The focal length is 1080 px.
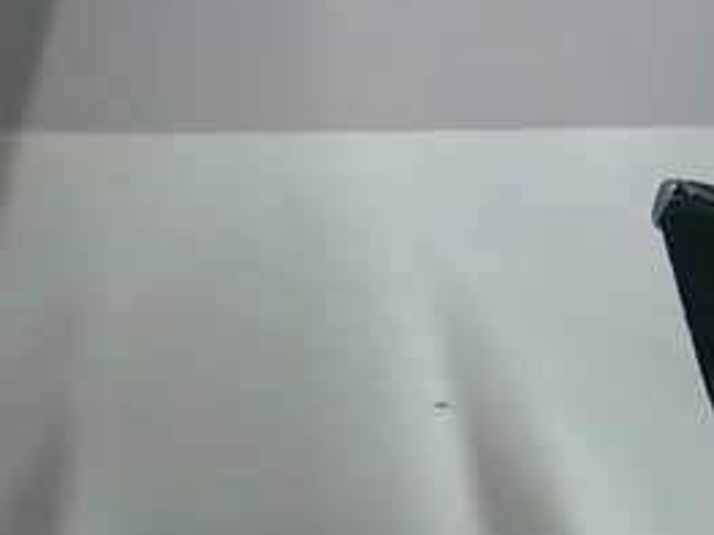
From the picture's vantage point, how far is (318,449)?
0.18m

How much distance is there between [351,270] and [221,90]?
0.200 feet

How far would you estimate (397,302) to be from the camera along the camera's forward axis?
20.8cm

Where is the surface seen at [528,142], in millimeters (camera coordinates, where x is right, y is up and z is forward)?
(37, 28, 241)

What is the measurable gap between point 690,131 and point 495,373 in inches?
3.49

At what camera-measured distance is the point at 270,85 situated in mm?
249

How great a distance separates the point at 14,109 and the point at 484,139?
0.10m

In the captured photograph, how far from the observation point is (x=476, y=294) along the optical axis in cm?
21.2

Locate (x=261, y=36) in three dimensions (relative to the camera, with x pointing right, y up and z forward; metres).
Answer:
(-0.024, 0.057, 0.261)

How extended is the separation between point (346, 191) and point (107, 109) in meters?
0.06

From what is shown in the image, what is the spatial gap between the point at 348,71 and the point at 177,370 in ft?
0.32

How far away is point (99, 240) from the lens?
0.21 metres

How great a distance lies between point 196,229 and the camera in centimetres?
21.2

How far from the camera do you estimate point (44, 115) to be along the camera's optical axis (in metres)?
0.23

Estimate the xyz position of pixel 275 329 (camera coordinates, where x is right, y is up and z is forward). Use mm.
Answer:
(-15, -11, 200)

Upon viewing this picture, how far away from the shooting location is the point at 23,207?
20.8cm

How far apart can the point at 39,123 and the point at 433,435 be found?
10.9 cm

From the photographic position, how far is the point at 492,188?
232mm
